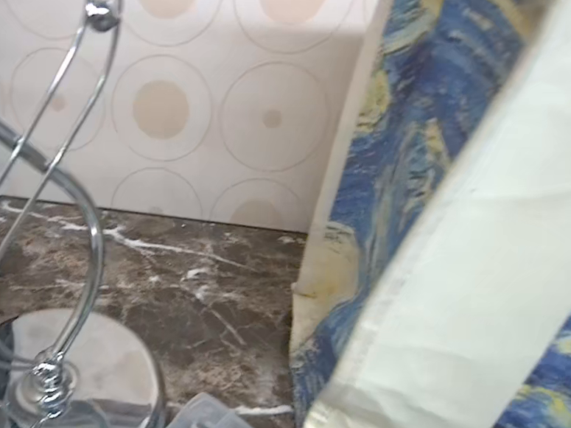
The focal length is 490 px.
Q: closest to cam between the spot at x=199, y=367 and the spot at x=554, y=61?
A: the spot at x=554, y=61
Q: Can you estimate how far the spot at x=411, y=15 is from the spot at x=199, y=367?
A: 239 mm
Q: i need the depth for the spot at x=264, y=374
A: 358 mm
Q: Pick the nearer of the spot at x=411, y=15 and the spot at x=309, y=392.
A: the spot at x=411, y=15
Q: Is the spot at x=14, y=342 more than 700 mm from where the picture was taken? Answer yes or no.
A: no
